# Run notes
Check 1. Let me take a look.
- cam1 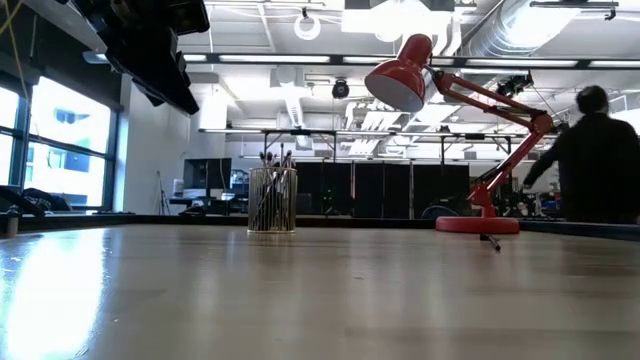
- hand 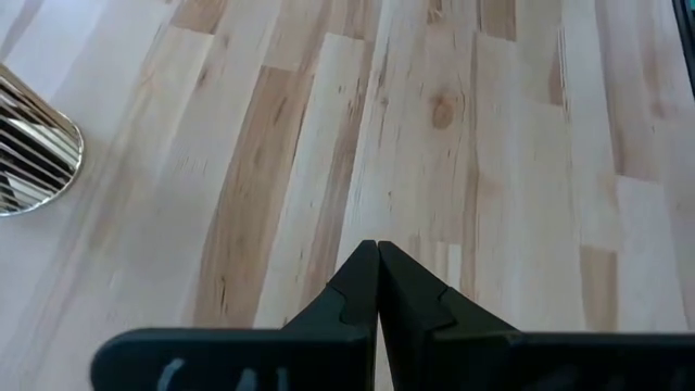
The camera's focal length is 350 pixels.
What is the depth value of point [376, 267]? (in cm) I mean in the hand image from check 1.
About 8 cm
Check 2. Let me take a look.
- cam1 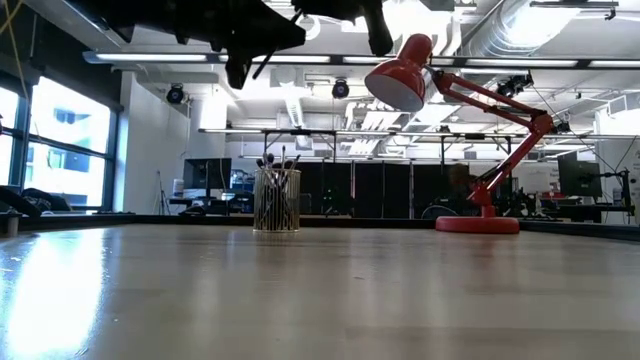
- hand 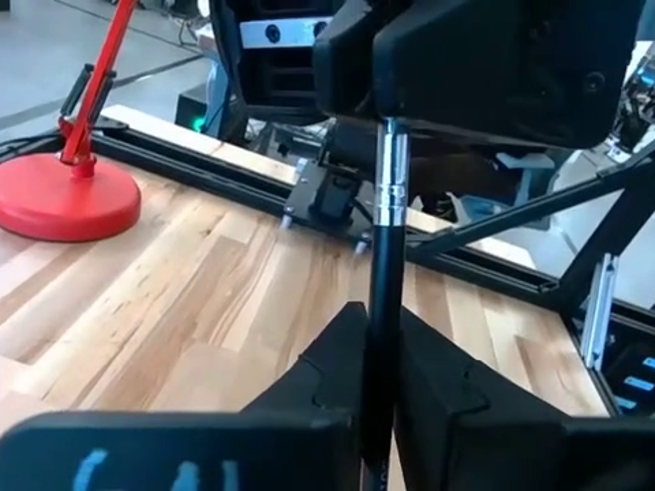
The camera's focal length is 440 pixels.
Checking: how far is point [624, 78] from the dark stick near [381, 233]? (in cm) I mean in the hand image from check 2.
About 7 cm
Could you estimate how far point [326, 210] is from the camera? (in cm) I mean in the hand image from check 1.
About 25 cm
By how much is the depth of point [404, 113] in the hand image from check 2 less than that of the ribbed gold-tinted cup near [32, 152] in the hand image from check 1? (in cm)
13 cm
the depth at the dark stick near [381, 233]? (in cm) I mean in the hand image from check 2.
About 9 cm
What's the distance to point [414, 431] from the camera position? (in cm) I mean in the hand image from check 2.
About 8 cm
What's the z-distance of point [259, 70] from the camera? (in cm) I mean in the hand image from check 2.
About 17 cm
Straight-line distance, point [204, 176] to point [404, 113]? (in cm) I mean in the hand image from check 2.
About 57 cm
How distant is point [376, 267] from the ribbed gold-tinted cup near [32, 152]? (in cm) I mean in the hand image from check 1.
About 23 cm
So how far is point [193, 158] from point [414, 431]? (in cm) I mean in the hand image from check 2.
About 62 cm
